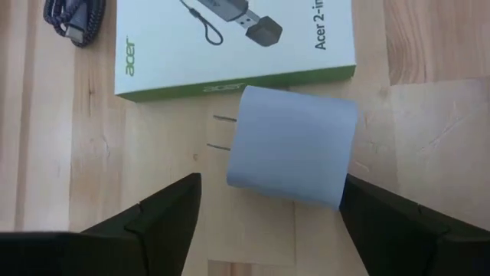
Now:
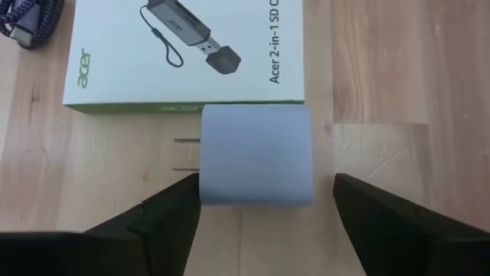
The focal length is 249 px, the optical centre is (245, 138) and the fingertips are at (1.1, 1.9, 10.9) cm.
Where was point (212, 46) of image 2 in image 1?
[251, 18]
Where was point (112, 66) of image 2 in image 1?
[155, 52]
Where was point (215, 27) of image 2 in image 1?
out of view
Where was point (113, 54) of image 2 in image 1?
[155, 40]
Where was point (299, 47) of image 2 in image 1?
[347, 5]
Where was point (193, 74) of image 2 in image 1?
[233, 50]
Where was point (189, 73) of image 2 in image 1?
[229, 49]
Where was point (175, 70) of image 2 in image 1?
[215, 48]
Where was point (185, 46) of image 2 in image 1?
[224, 22]
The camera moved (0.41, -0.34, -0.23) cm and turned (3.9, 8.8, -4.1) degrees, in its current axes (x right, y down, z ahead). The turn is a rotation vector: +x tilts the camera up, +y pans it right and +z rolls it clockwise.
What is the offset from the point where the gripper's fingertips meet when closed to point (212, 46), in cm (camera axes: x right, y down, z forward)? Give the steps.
Same point in image 1: (251, 18)
Lens distortion: small
With the camera's turn undone = (251, 18) rotated by (-3.9, -8.8, 4.1) degrees = (221, 37)
Disparity in x = 221 - 212 = 9 px, too small to triangulate
Estimated depth ≈ 11.3 cm
Right of the camera = (x - centre x) · depth / focal length = (212 - 245) · 11.3 / 249 = -1.5 cm
Down from the camera = (y - centre y) · depth / focal length = (46 - 138) · 11.3 / 249 = -4.2 cm
From the fingertips = (right, down, depth) - fingertips = (-1.5, -4.2, 11.3) - (1.1, 1.9, 10.9) = (-2.6, -6.1, 0.4) cm
Would the fingertips close on that exact spot? no
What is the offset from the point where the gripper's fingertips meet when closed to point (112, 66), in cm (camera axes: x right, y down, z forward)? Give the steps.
Same point in image 1: (155, 52)
Lens distortion: small
With the camera's turn undone = (155, 52) rotated by (-3.9, -8.8, 4.1) degrees = (118, 58)
Disparity in y = 58 - 66 = -8 px, too small to triangulate
Estimated depth ≈ 11.6 cm
Right of the camera = (x - centre x) · depth / focal length = (112 - 245) · 11.6 / 249 = -6.2 cm
Down from the camera = (y - centre y) · depth / focal length = (66 - 138) · 11.6 / 249 = -3.4 cm
From the fingertips = (right, down, depth) - fingertips = (-6.2, -3.4, 11.6) - (1.1, 1.9, 10.9) = (-7.3, -5.3, 0.7) cm
Would the fingertips close on that exact spot? no
